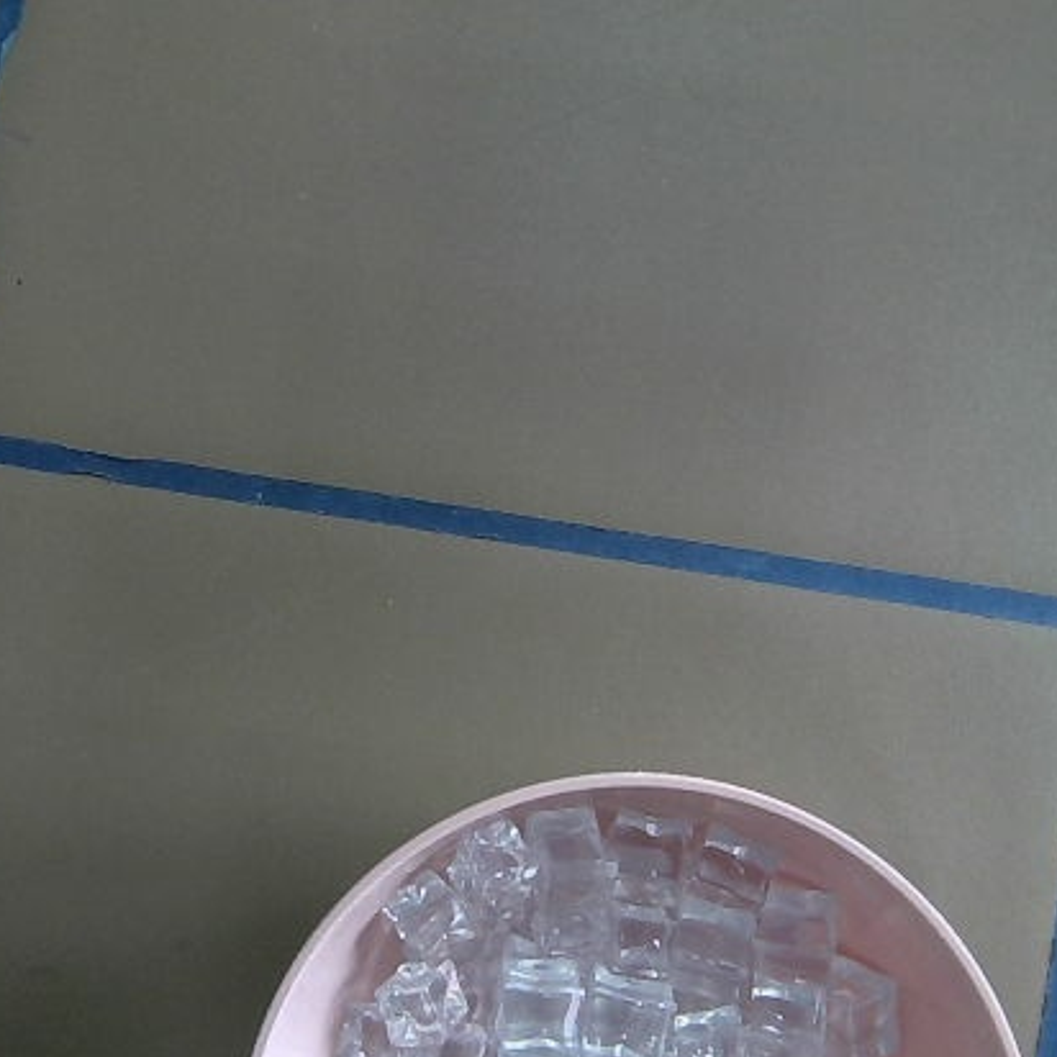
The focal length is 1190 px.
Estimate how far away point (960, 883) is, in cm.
39.1
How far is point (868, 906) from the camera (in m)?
0.328
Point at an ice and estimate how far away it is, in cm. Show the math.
Location: (627, 1009)
Edge pixels: (583, 1012), (668, 1028)
Span in pixels = √((668 - 583)² + (1028 - 1012)²) = 86 px
Physical span ≈ 2.5 cm
Distance from the camera = focal length · physical span / span in pixels = 1190 · 2.5 / 86 = 34.6 cm
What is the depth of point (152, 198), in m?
0.406
